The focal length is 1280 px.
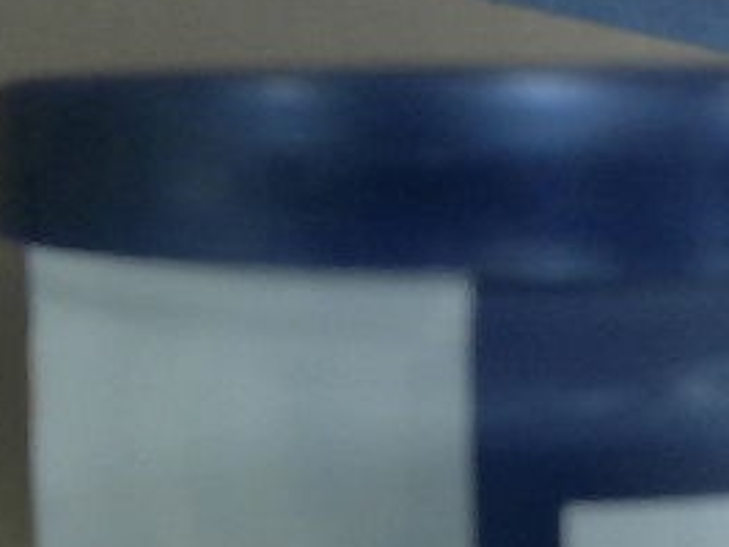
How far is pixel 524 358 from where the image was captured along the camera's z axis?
129 mm

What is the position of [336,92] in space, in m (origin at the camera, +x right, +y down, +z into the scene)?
(-0.003, -0.019, 0.136)

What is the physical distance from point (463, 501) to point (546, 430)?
1.1 centimetres

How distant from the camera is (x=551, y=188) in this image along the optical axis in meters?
0.14

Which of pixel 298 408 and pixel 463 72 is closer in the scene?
pixel 298 408

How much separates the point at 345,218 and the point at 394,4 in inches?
1.34

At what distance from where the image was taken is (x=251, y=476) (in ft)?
0.41

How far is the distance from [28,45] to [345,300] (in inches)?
1.87

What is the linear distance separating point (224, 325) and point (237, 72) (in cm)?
3.2

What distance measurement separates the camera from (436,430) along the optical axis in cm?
12.6

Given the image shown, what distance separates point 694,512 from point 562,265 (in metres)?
0.03

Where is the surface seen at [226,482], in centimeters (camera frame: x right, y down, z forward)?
(-1.4, 2.1, 12.6)

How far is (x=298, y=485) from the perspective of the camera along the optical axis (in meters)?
0.12

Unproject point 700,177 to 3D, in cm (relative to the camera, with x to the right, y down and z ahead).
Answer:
(3.7, -1.0, 14.3)

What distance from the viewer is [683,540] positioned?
0.437 ft

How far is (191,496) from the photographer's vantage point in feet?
0.41

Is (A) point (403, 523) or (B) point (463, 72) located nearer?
(A) point (403, 523)

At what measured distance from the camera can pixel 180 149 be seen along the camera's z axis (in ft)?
0.44

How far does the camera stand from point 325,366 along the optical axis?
0.414ft
